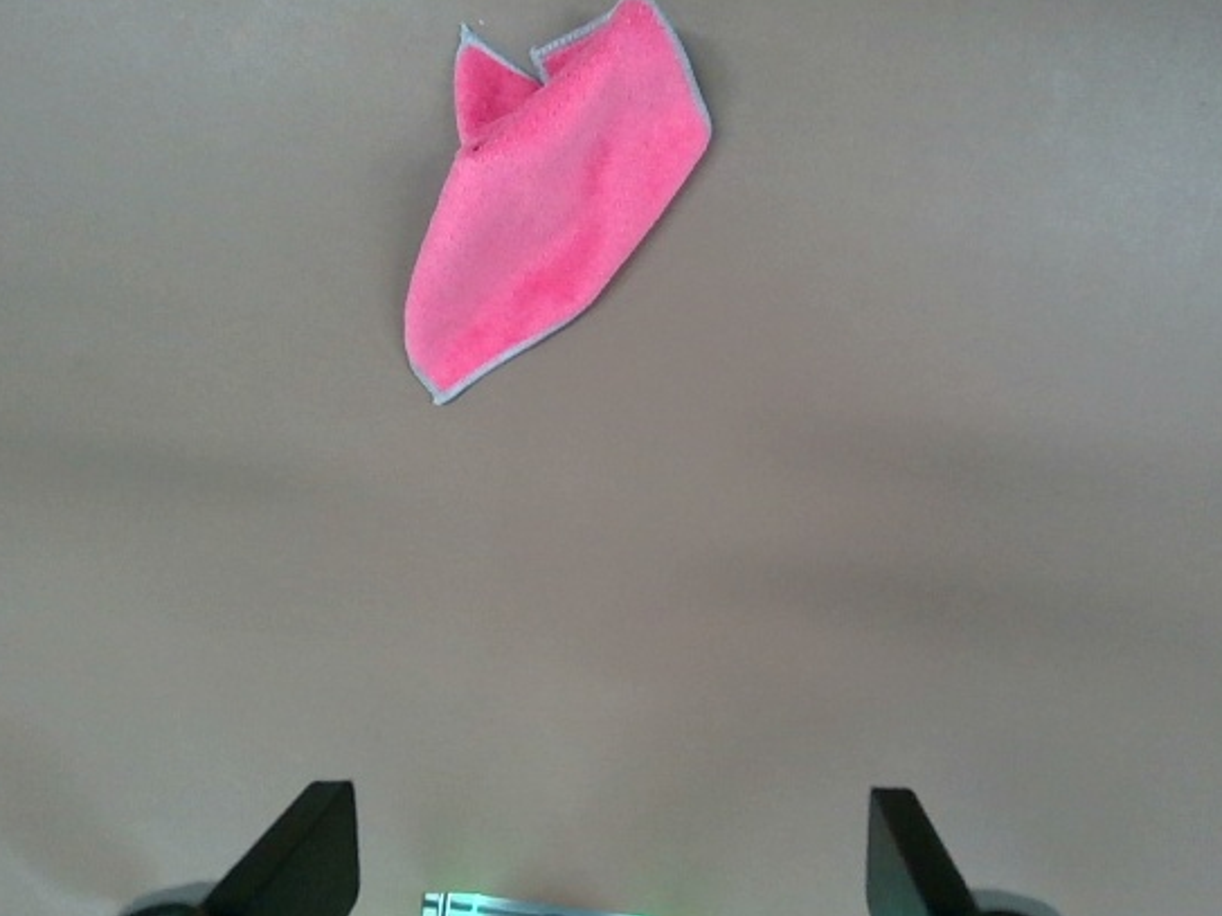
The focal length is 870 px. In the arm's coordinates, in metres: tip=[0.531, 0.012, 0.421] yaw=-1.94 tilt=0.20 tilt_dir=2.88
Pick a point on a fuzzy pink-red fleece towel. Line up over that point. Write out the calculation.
Fuzzy pink-red fleece towel: at (574, 156)
Going straight down, the gripper lands at: (640, 378)
Error right in the picture ≈ -0.032 m
Error up in the picture ≈ 0.135 m
Picture right, in the arm's axes = (cos(yaw), sin(yaw)) = (cos(-1.94), sin(-1.94)) = (-0.361, -0.933)
Picture up, in the arm's axes = (-sin(yaw), cos(yaw)) = (0.933, -0.361)
Move = error right × picture right + error up × picture up = -0.032 × (-0.361, -0.933) + 0.135 × (0.933, -0.361) = (0.138, -0.019) m
New position = tip + move = (0.531, 0.012) + (0.138, -0.019) = (0.669, -0.007) m
Length of the move = √(0.138² + (-0.019)²) = 0.139 m
Already lined up (within 0.02 m)? 0.139 ≥ 0.02, so no
